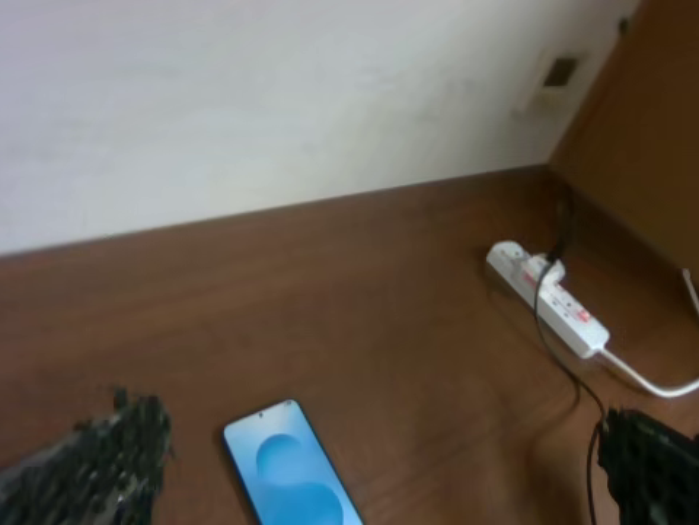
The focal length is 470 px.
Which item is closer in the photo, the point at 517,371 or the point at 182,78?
the point at 182,78

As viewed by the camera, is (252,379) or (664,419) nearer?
(252,379)

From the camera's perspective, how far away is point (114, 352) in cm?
46.6

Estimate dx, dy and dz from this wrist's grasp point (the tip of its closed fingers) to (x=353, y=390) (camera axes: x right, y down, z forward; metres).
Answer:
(-0.003, 0.099, 0.400)

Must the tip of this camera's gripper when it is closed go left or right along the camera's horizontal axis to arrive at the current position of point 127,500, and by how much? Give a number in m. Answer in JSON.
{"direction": "left", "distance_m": 0.046}

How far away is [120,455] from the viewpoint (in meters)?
0.078

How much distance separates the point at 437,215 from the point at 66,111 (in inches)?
20.41

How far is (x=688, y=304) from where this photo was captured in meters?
0.777

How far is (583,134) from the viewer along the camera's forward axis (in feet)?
3.218

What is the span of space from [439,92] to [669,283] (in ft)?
1.795

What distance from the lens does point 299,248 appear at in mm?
633

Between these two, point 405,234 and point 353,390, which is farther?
point 405,234

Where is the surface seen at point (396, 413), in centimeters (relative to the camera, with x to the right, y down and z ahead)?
(5.0, 15.6, 48.8)

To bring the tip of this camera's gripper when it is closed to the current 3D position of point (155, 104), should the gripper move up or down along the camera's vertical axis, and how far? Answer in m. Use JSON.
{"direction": "up", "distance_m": 0.193}

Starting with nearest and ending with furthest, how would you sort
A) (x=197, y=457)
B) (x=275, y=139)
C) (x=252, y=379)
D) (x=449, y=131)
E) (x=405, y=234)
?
(x=197, y=457), (x=252, y=379), (x=275, y=139), (x=405, y=234), (x=449, y=131)

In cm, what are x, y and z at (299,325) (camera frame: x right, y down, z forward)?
(-5.5, 7.1, 54.0)

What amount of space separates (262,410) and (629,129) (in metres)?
0.877

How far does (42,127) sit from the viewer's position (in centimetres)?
45.5

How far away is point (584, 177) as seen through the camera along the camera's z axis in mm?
995

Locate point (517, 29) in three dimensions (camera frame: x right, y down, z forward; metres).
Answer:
(0.259, -0.357, 0.702)

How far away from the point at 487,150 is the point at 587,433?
54.8 cm

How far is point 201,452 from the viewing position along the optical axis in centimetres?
41.7

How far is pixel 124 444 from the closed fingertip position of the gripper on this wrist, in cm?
4.7

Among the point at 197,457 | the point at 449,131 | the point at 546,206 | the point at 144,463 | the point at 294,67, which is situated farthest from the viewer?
the point at 546,206

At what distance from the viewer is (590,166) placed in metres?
0.981

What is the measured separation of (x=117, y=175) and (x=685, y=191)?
0.926 metres

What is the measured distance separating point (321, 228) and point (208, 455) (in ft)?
1.132
